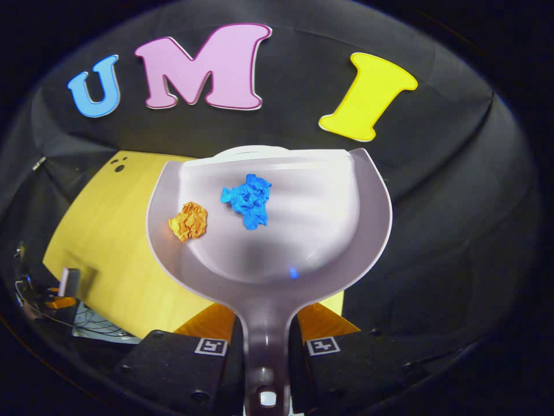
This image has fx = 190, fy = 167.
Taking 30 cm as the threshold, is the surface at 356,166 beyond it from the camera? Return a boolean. false
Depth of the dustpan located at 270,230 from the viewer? 15.9 cm
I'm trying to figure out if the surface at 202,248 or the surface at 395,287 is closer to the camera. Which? the surface at 202,248
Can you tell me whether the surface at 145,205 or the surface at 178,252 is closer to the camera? the surface at 178,252
